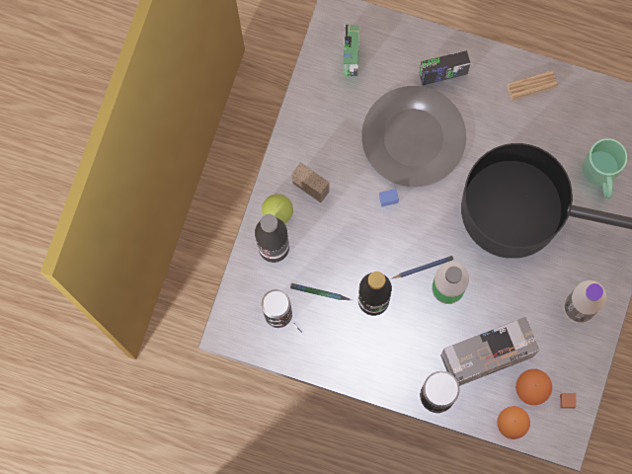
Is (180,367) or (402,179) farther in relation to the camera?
(180,367)

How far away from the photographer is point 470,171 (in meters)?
2.935

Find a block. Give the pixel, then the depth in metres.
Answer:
[388, 197], 3.011 metres

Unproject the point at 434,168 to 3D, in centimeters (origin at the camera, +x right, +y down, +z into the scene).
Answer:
(22.8, -13.2, 304.4)

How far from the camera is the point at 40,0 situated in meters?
3.774

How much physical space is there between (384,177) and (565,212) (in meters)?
0.349

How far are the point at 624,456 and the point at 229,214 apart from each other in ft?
3.440

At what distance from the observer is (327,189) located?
3.003 meters

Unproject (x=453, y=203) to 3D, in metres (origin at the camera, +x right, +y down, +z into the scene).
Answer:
(0.264, -0.063, 3.041)

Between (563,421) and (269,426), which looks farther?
(269,426)

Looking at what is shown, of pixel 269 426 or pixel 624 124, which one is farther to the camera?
pixel 269 426

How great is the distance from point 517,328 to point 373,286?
299mm

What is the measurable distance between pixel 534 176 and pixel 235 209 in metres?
0.870

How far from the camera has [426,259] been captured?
302.0 cm

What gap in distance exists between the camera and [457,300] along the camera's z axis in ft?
9.800

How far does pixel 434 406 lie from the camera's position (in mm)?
2854

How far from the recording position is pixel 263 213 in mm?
3003

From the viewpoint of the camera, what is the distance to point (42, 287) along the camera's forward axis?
3.637m
